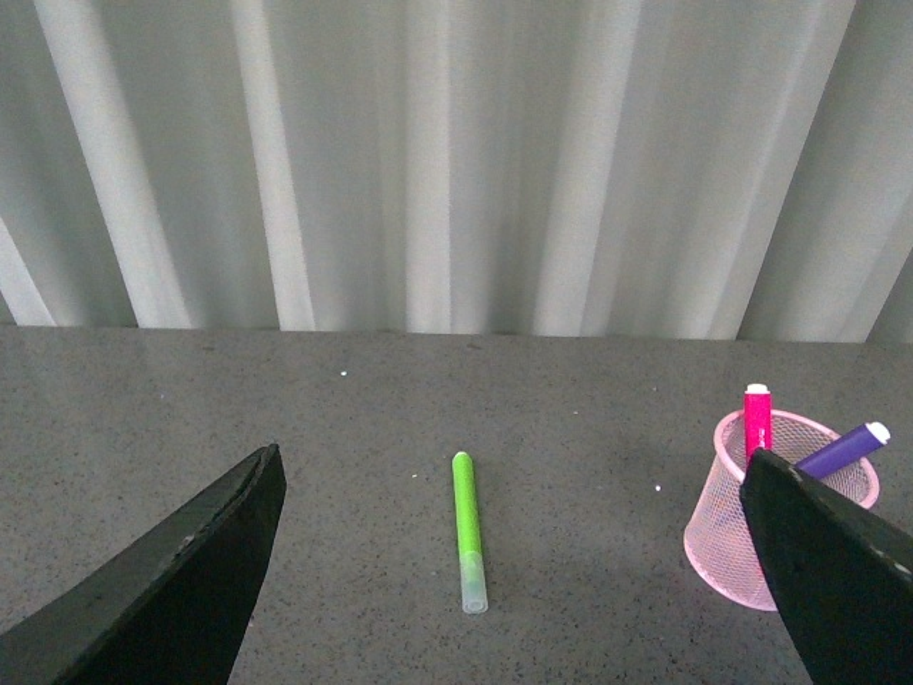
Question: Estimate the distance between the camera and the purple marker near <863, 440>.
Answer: It's about 0.317 m away.

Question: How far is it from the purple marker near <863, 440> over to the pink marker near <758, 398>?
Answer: That's roughly 0.062 m.

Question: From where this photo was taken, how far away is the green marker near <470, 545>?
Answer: Its depth is about 0.391 m.

